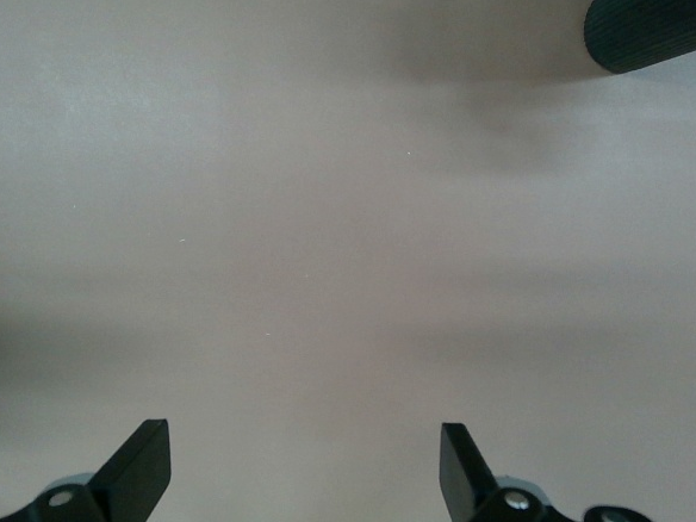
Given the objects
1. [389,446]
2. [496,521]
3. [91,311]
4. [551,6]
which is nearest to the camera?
[496,521]

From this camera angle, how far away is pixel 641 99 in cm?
52.4

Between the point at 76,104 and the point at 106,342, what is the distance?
284mm

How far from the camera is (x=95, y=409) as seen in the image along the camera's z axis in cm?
58.5

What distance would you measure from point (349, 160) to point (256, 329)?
0.766 ft

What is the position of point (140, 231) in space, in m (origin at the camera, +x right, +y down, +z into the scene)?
(-0.246, -0.035, 0.541)

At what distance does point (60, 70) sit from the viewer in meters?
0.504

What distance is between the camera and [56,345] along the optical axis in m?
0.566

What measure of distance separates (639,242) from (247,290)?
0.476m

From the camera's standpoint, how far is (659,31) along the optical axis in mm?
402

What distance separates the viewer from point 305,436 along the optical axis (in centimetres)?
59.8

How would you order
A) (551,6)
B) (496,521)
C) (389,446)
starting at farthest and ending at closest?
(389,446) → (551,6) → (496,521)

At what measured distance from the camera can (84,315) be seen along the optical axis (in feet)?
1.835

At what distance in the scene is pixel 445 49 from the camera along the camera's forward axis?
0.509 m

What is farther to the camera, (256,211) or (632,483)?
(632,483)

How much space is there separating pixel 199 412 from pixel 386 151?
403 millimetres

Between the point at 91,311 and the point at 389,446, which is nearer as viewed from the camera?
the point at 91,311

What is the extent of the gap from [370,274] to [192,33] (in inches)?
13.16

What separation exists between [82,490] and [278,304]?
0.453 meters

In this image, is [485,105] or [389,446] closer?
[485,105]

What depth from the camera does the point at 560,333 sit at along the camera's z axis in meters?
0.576

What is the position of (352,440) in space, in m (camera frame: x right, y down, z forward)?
(0.005, 0.235, 0.600)

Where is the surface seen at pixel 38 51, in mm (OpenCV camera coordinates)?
(-341, -230, 500)
